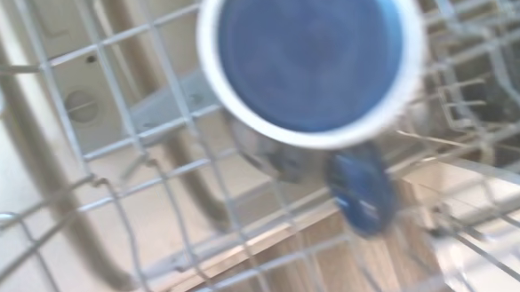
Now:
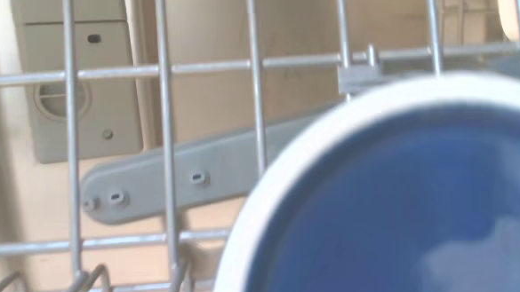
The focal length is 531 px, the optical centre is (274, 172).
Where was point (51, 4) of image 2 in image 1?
[54, 42]
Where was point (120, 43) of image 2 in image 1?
[112, 55]
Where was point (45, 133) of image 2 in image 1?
[79, 138]
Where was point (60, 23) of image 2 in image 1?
[65, 54]
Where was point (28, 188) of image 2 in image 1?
[79, 185]
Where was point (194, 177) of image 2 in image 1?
[195, 98]
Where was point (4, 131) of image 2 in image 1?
[48, 147]
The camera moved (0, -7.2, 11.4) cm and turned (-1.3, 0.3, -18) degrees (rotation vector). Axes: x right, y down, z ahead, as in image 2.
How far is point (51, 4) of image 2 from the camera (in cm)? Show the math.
Same point in image 1: (54, 42)
Lens distortion: small
With the camera's turn undone = (54, 42) rotated by (1.3, -0.3, 18) degrees = (103, -34)
Disparity in x = 103 - 51 = 52 px
Pixels from centre = 103 - 274 = -171 px
Depth = (focal length * move right - pixels from centre * move ahead) / disparity = (531 * 0 - (-171) * 11.4) / 52 = (0 - (-1949.4)) / 52 = 1949.4 / 52 = 37.5 cm
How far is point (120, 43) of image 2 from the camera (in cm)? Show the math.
Same point in image 1: (112, 55)
Lens distortion: small
With the camera's turn undone = (112, 55) rotated by (1.3, -0.3, 18) degrees = (154, -3)
Disparity in y = -3 - 43 = -46 px
Pixels from centre = -3 - 172 = -175 px
Depth = (focal length * move down - pixels from centre * move ahead) / disparity = (531 * (-7.2) - (-175) * 11.4) / (-46) = (-3823.2 - (-1995)) / (-46) = -1828.2 / (-46) = 39.7 cm
